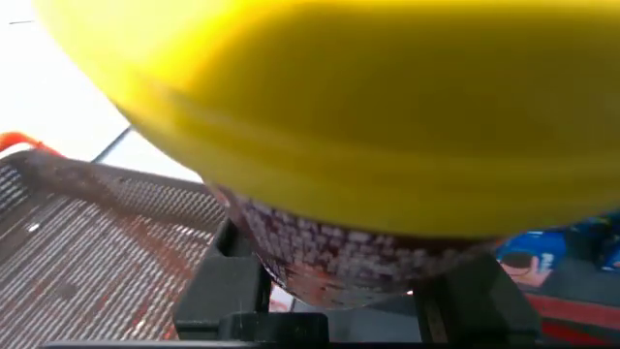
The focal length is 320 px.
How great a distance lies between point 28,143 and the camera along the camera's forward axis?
506 mm

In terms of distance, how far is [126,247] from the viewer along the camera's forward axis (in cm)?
45.1

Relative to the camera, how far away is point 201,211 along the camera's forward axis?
0.450 metres

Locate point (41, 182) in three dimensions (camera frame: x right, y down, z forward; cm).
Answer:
(-43.5, 0.7, 51.1)

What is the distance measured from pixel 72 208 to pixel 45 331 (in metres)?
0.180

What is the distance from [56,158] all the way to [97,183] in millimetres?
79

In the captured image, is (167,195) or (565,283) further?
(565,283)

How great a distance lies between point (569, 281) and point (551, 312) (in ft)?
0.241

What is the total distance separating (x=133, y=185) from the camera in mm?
477

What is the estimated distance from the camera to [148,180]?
1.515ft

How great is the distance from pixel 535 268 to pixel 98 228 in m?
0.768

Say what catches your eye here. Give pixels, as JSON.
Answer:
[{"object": "yellow-lidded chip can", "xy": [367, 107]}]

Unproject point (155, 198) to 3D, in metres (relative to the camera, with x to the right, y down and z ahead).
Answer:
(-0.229, 0.030, 0.473)

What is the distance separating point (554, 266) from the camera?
59.9 centimetres

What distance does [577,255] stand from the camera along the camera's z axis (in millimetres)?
678

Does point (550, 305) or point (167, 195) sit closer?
point (167, 195)

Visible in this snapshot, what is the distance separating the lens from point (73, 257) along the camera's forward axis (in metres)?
0.445
